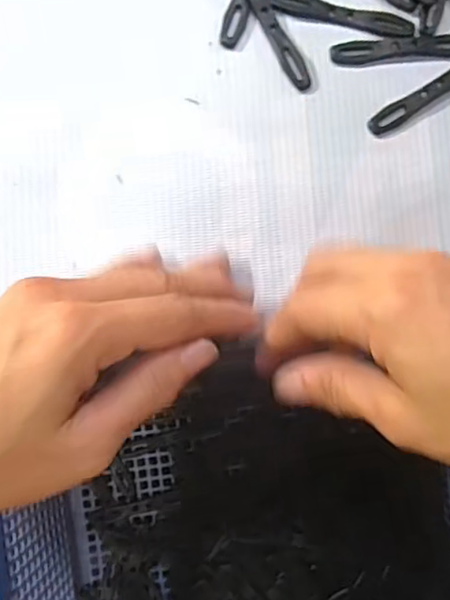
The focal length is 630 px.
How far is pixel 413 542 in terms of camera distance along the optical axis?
408 mm

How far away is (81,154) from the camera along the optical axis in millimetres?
283

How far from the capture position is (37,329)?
19.9 centimetres

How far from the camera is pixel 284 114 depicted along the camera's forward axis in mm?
292

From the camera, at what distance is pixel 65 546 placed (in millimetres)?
400

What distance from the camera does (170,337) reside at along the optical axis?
222 mm

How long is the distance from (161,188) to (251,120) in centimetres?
5.1

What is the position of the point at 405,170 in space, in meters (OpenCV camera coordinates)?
(0.082, -0.059, 0.291)

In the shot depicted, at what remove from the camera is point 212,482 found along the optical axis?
41.3 centimetres

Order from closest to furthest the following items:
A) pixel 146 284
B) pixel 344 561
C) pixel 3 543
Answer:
pixel 146 284 → pixel 3 543 → pixel 344 561

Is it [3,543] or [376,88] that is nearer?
[376,88]

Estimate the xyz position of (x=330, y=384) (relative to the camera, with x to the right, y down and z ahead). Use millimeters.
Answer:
(39, 31, 230)

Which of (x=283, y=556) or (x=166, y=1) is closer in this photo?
(x=166, y=1)

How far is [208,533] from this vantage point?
40.9cm

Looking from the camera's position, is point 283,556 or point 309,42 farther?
point 283,556

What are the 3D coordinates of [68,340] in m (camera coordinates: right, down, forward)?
(-0.049, 0.013, 0.198)

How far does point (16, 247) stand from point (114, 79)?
0.088m

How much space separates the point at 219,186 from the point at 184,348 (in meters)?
0.090

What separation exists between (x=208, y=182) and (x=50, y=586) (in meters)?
0.260

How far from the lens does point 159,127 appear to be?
288 millimetres

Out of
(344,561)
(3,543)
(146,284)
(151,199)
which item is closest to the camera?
(146,284)

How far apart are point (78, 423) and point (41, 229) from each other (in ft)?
0.348

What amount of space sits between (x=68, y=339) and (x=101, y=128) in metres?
0.124
